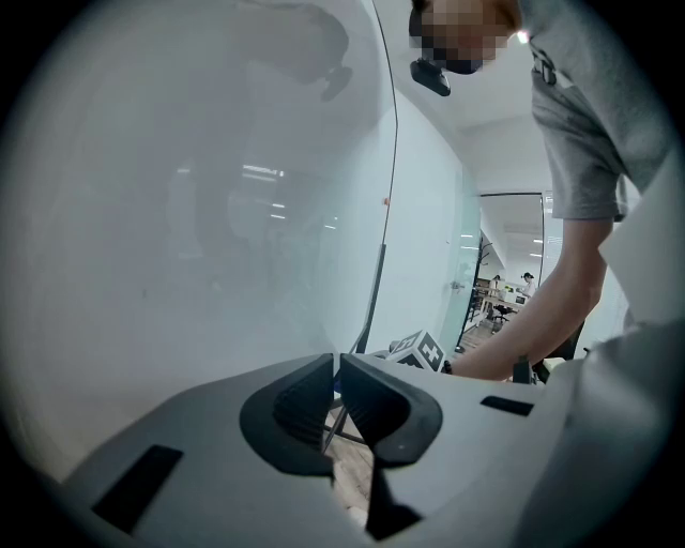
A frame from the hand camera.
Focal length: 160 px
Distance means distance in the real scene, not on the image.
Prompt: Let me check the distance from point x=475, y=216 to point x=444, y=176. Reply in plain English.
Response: Approximately 0.86 m.

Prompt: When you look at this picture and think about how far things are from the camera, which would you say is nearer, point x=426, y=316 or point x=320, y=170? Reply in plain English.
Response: I'd say point x=320, y=170.

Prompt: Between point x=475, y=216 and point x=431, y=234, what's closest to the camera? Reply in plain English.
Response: Point x=431, y=234 sits closer.

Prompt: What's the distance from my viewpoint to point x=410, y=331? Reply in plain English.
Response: It's roughly 1.23 m from the lens.

